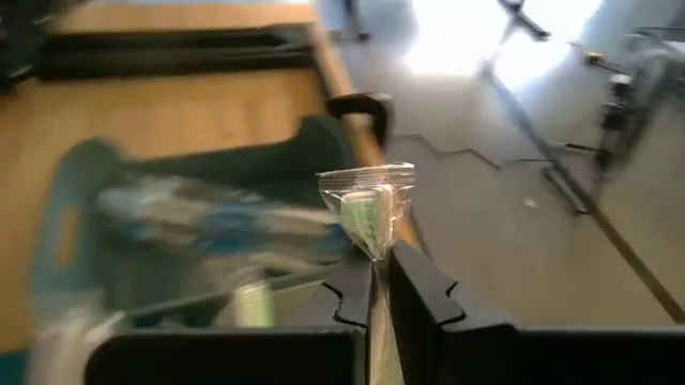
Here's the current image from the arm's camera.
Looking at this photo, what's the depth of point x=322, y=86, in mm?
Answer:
433 mm
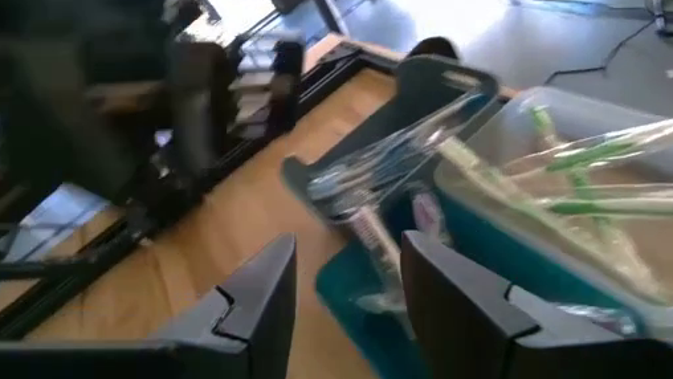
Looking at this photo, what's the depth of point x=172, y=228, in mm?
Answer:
600 mm
